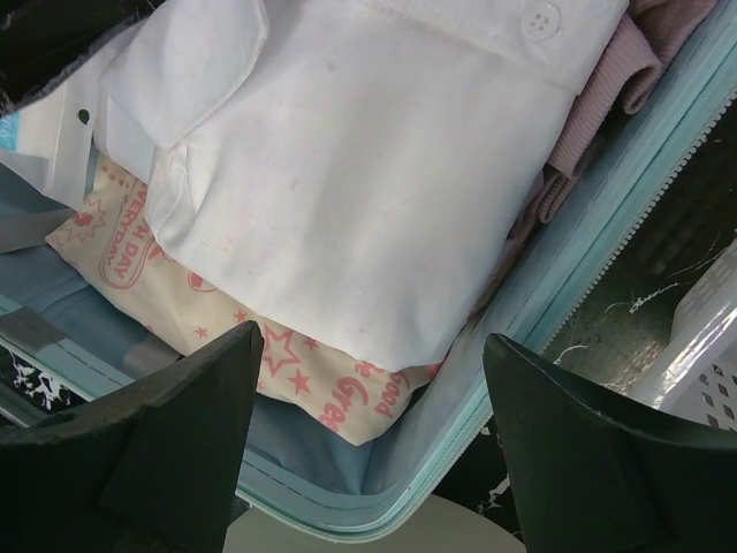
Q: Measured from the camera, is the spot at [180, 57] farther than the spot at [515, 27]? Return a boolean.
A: true
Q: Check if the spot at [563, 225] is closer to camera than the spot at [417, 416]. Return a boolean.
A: true
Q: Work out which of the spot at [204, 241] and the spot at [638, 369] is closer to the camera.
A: spot at [204, 241]
